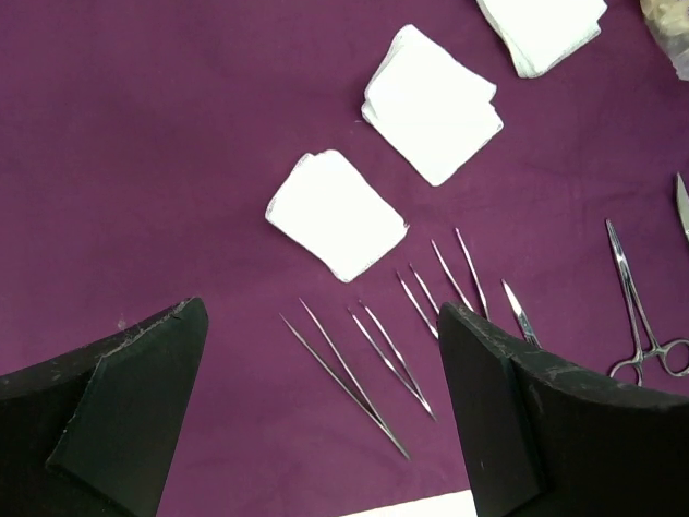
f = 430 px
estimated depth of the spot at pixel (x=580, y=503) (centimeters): 6.8
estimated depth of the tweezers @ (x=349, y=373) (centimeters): 27.4
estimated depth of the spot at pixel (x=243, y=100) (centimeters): 24.1
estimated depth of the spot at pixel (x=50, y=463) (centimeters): 7.0
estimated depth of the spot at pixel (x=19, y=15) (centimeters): 22.2
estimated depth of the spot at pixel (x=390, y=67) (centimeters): 23.4
